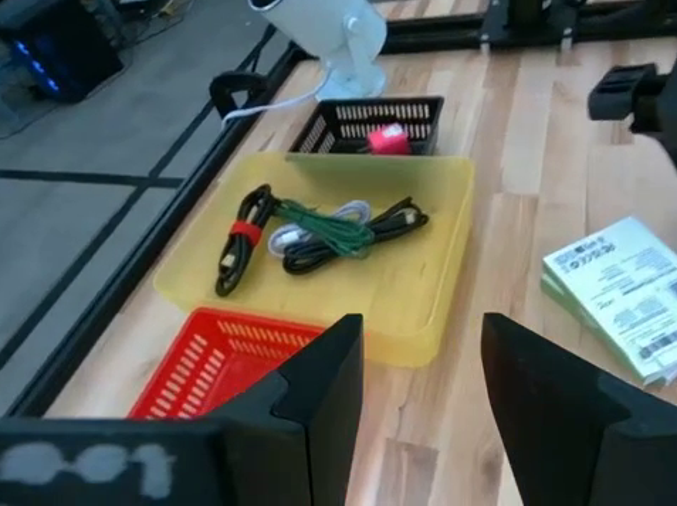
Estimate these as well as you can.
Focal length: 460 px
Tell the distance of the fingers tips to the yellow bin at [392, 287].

312 millimeters

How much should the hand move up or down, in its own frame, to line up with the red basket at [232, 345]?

155 millimeters down

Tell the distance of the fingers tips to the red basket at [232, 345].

329 millimeters

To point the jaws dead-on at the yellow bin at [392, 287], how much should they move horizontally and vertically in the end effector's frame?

5 millimeters left and 116 millimeters down

